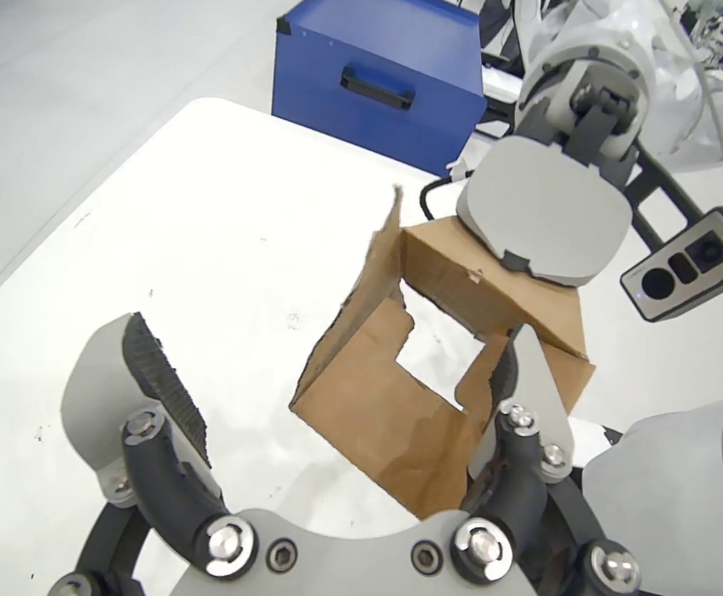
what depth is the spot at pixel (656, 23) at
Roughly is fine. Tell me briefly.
The camera is separated from the spot at pixel (656, 23) by 21cm.
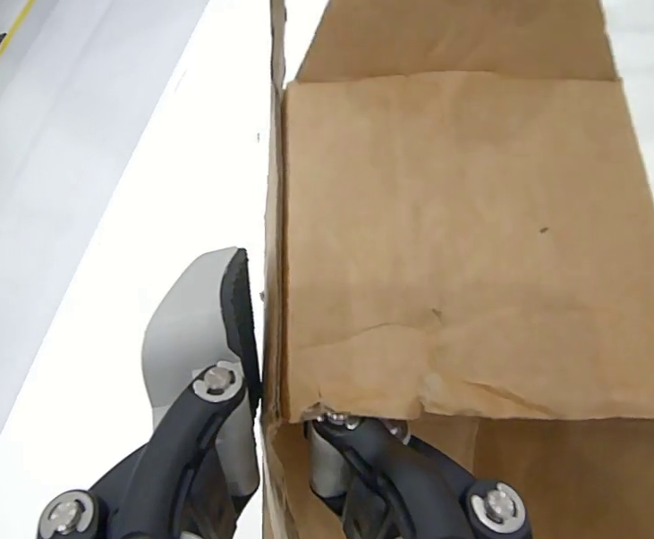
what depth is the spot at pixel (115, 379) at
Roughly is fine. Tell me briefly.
The camera is separated from the spot at pixel (115, 379) by 33cm.
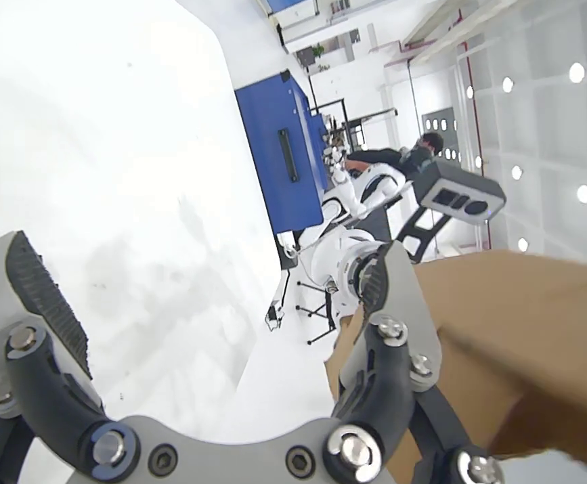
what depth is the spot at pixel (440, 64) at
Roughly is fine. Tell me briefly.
The camera is separated from the spot at pixel (440, 64) by 718cm.
